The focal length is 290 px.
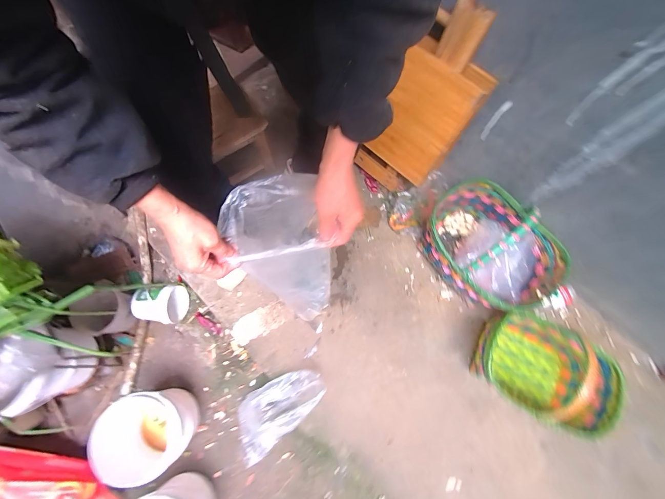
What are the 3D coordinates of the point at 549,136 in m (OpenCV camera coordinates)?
(0.515, -0.268, 0.700)

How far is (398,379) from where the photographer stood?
92.1cm

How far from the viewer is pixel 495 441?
0.86m

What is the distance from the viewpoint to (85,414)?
94.4 centimetres

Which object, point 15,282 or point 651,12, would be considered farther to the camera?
point 15,282

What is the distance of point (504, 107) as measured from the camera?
725 mm

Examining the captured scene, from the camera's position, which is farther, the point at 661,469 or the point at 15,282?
the point at 661,469

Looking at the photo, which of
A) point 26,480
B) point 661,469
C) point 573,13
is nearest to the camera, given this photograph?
point 573,13

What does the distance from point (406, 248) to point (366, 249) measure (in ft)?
0.47

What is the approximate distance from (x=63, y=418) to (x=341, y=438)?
851 millimetres

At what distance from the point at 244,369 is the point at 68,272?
0.64 m

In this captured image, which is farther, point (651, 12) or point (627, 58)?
point (627, 58)

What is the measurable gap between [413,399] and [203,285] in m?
0.78

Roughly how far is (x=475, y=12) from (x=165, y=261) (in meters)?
1.13

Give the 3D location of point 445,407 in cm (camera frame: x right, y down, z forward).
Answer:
(34.4, 48.0, 89.5)

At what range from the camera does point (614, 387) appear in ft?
2.52

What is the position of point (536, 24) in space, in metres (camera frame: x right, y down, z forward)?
(0.386, -0.426, 0.559)

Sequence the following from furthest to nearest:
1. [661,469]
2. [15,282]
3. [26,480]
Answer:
[661,469], [26,480], [15,282]

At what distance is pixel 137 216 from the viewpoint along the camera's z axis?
103.5 cm

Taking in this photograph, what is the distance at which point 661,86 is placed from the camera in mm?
513

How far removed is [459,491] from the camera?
832 millimetres

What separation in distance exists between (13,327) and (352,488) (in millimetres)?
923

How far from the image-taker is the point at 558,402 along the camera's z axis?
86.2cm
